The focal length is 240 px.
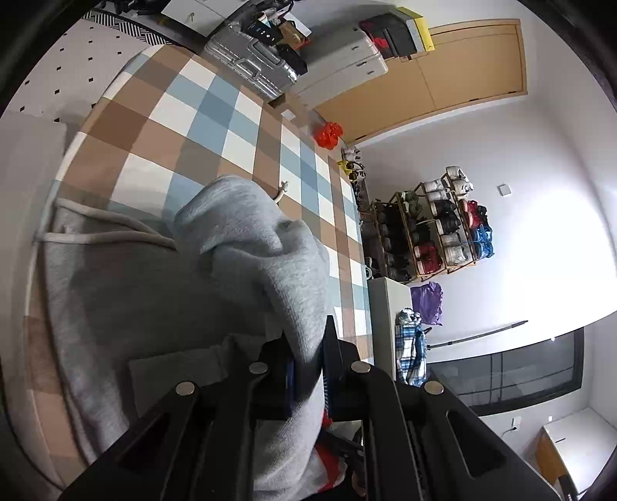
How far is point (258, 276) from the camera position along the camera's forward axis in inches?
3.70

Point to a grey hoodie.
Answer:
(162,285)

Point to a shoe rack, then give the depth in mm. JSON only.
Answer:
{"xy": [432, 235], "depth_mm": 1377}

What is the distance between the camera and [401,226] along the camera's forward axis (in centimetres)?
155.0

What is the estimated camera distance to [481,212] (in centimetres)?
118.8

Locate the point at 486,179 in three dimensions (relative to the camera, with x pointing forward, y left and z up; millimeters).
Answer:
(1326, -1326, 634)

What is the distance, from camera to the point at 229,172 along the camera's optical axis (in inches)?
11.71

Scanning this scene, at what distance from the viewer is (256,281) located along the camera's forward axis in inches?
3.75

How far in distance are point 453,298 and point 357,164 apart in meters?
1.290

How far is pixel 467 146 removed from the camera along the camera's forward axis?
1.443m

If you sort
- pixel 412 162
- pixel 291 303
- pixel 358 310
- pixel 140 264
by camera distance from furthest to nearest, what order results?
pixel 412 162
pixel 358 310
pixel 140 264
pixel 291 303

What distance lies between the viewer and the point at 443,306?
1.380 meters

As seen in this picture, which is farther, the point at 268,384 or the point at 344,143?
the point at 344,143

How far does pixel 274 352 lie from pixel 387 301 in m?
0.561

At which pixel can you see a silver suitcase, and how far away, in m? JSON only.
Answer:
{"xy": [250, 66], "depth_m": 0.761}

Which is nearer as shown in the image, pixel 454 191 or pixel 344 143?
pixel 454 191

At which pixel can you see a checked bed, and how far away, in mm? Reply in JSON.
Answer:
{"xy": [216, 116], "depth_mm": 292}

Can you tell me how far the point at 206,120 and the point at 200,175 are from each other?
10.1 centimetres

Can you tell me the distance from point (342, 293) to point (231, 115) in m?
0.399

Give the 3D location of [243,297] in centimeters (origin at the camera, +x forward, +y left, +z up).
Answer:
(10.1, 2.9, -1.4)

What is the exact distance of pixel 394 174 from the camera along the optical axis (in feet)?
5.962
